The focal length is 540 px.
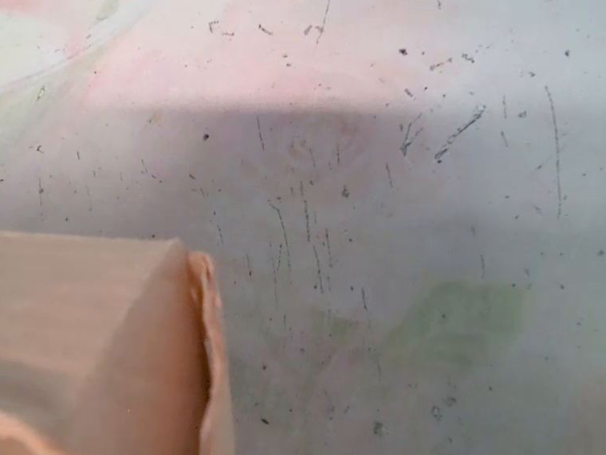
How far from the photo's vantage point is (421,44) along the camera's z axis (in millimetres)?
252

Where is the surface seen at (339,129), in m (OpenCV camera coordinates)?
(0.014, -0.040, 0.245)

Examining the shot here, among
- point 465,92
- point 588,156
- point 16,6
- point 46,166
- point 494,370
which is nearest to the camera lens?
point 494,370

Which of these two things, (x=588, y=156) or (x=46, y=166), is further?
(x=46, y=166)

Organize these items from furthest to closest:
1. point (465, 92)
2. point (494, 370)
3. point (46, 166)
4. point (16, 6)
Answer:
point (16, 6) → point (46, 166) → point (465, 92) → point (494, 370)

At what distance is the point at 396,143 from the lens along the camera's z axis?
23.6cm

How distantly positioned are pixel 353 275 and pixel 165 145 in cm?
11.4

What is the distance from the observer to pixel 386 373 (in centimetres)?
20.3

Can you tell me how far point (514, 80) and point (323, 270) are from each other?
104 mm

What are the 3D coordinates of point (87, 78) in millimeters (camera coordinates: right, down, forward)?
(-123, -79, 296)

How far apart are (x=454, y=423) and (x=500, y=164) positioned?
3.64 inches

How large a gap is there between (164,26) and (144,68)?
26 mm

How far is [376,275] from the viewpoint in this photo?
0.712 feet

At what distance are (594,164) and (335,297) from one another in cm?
10.2

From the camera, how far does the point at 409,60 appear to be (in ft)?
0.820

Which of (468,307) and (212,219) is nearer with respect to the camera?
(468,307)

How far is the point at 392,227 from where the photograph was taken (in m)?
0.223

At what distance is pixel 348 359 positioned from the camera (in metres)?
0.207

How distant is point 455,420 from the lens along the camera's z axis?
0.193 m

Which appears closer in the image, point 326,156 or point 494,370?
point 494,370

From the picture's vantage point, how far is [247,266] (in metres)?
0.231

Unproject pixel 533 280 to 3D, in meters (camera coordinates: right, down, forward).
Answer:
(0.078, 0.018, 0.205)

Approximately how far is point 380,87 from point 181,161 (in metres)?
0.096
